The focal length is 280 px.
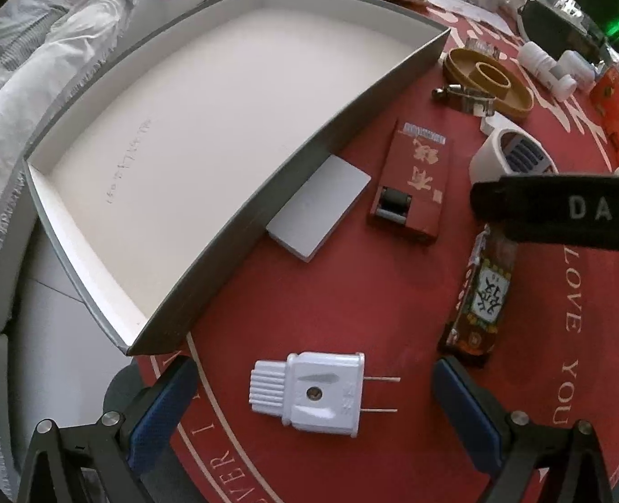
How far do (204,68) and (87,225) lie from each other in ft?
0.455

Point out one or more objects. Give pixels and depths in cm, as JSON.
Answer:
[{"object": "red tabletop", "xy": [367, 491], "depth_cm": 8.7}, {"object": "grey box", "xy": [177, 161], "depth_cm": 13.8}, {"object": "untouched white plug", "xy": [310, 394], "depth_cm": 9.1}]

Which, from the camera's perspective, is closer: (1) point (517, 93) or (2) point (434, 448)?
(2) point (434, 448)

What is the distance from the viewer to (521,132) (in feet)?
0.375

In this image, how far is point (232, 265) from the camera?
11.2 cm

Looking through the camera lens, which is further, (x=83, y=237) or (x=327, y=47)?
(x=327, y=47)

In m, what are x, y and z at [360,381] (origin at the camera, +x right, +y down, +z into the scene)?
(0.018, 0.044, 0.087)

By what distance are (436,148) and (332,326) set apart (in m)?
0.106

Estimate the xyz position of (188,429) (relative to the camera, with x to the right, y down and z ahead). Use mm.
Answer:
(-55, 78, 97)

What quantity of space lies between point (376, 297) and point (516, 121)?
7.29 inches

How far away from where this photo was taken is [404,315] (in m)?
0.113

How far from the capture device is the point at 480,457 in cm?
5.4

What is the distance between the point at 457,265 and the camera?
120 millimetres

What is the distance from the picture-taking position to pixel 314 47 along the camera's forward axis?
172mm

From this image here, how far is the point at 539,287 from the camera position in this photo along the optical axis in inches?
4.53

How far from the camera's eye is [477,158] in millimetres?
127

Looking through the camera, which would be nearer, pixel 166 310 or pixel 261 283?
pixel 166 310

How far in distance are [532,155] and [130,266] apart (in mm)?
231
